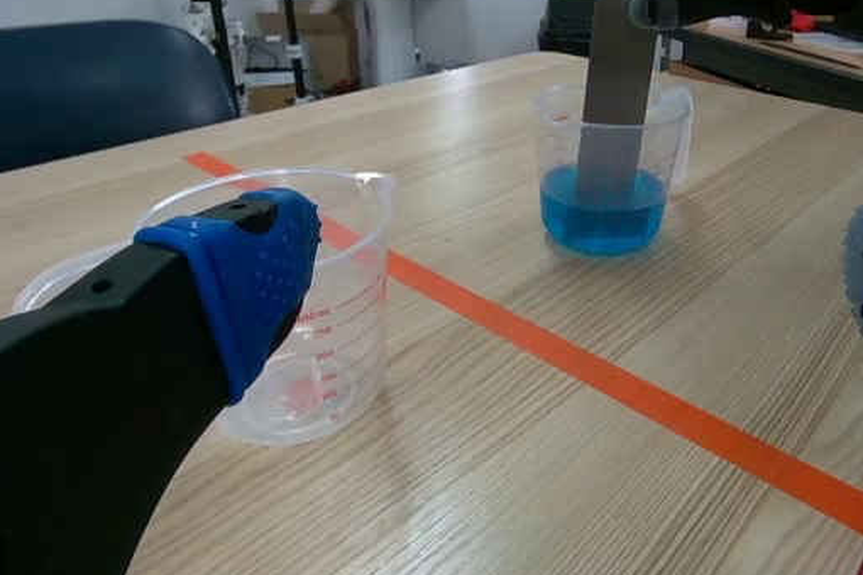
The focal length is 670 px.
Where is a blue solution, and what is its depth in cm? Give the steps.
Position in the image: (611, 222)
Opposite edges: (542, 206), (662, 215)
Apparent size = sqrt((662 - 542)^2 + (215 - 206)^2) = 120 px
Actual size: about 7.3 cm
Depth = focal length * actual size / apparent size = 670 * 7.3 / 120 = 40.8 cm
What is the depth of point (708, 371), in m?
0.309
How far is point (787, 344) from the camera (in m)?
0.329
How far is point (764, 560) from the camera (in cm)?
21.9
